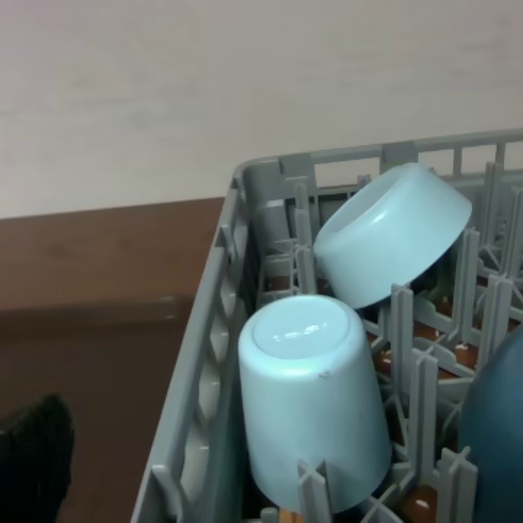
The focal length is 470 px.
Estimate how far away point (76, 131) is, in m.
0.589
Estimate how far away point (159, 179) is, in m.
0.615
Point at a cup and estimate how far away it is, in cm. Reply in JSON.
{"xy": [313, 384], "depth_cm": 19.3}
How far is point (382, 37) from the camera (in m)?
0.519
